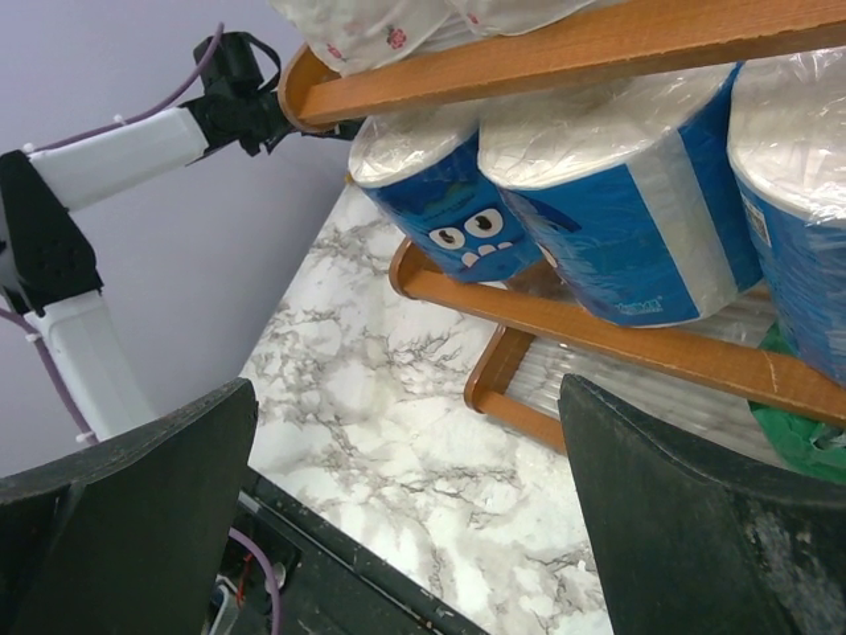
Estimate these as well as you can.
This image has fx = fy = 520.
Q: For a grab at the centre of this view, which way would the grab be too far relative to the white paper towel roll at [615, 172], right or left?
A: left
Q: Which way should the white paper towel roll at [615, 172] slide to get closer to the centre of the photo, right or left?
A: left
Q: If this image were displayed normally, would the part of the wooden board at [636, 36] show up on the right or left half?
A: right
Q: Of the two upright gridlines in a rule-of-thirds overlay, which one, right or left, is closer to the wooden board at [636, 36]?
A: right
